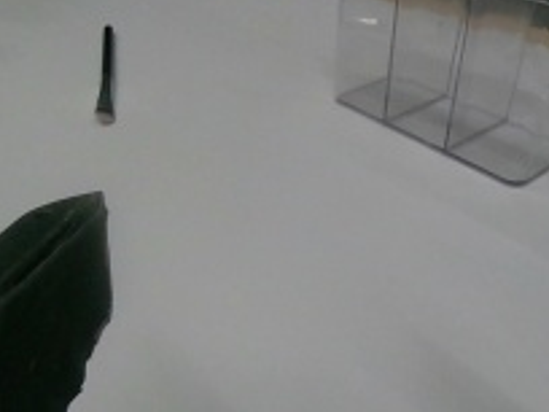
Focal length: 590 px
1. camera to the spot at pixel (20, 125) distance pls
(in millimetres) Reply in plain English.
Looking through the camera, the spot at pixel (20, 125) is about 326 millimeters away.
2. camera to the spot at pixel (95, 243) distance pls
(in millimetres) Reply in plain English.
Looking through the camera, the spot at pixel (95, 243) is about 87 millimeters away.
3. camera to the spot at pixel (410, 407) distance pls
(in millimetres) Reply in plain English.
Looking through the camera, the spot at pixel (410, 407) is about 176 millimeters away.
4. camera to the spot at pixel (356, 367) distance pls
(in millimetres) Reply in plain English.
Looking through the camera, the spot at pixel (356, 367) is about 189 millimeters away.
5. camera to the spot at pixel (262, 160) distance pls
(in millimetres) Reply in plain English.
Looking through the camera, the spot at pixel (262, 160) is about 294 millimeters away.
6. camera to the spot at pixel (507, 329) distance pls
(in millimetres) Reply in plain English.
Looking through the camera, the spot at pixel (507, 329) is about 201 millimeters away.
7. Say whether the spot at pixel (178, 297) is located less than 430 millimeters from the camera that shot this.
Yes.
